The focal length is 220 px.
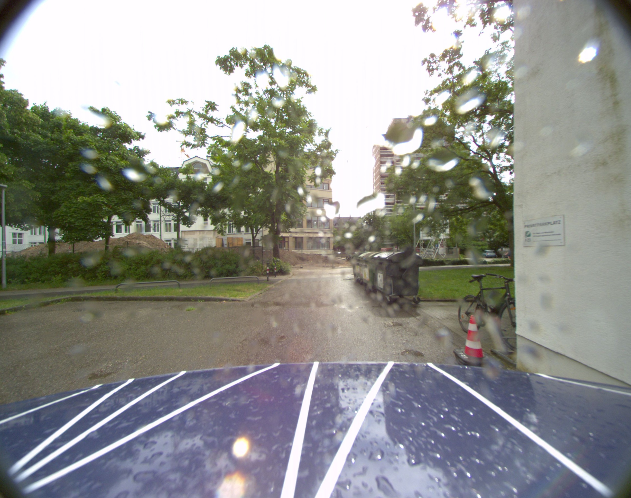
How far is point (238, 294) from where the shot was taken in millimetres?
8168

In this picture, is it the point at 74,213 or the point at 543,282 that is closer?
the point at 543,282

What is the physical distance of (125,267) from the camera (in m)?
11.8

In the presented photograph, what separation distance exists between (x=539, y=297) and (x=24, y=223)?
19.7m

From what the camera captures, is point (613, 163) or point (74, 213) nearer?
point (613, 163)

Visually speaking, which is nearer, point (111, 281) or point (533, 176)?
point (533, 176)

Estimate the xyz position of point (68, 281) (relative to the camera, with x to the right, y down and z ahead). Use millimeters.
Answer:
(-12730, 1551, 11355)

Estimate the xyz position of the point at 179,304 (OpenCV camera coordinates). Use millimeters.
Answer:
(-4142, 1591, 6702)

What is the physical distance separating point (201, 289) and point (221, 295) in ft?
6.85

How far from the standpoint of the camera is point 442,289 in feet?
26.4

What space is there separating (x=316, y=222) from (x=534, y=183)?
50.5 m

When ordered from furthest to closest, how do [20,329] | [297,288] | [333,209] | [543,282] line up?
[333,209] → [297,288] → [20,329] → [543,282]

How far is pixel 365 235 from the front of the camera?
56.3m

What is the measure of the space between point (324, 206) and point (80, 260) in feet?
135

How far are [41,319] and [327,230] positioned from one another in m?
41.3

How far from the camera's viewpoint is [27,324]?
519 centimetres

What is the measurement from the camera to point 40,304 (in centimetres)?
683

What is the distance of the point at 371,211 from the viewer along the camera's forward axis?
54.1 m

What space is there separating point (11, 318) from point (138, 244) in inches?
932

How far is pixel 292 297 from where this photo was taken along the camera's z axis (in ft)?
25.6

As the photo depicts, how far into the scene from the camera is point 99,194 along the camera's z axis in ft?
39.1

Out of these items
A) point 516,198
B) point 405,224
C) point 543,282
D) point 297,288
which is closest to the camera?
point 543,282

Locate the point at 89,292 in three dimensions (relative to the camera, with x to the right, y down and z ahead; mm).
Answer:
(-9797, 1752, 9550)
